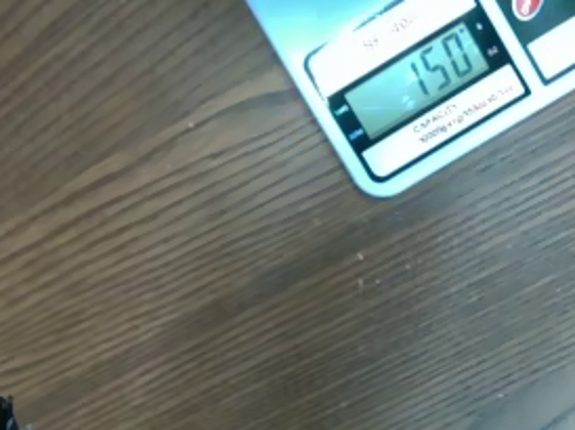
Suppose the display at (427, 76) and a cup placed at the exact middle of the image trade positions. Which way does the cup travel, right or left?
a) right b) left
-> a
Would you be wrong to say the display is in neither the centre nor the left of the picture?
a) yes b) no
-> b
